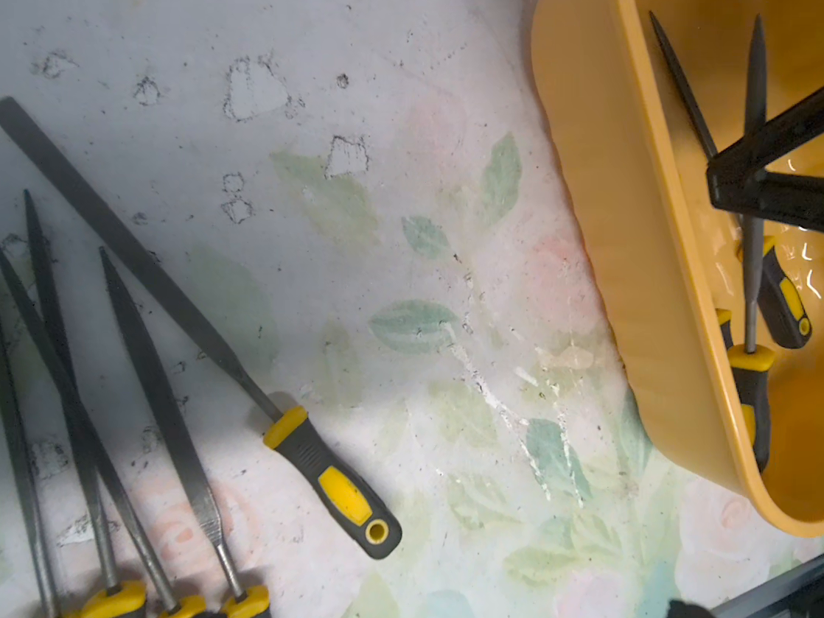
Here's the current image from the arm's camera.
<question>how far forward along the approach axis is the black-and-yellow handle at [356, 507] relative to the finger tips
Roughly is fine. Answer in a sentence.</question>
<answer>The forward offset of the black-and-yellow handle at [356, 507] from the gripper's fingertips along the gripper's pointing direction is 6 cm.</answer>
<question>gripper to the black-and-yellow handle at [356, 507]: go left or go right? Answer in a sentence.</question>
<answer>Horizontally, the black-and-yellow handle at [356, 507] is offset from the gripper to the left.</answer>
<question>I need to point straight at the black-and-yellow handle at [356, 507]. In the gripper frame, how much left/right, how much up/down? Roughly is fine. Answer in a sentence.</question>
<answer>To center the black-and-yellow handle at [356, 507] on the tool axis, the gripper moves 3 cm to the left and 4 cm down.</answer>
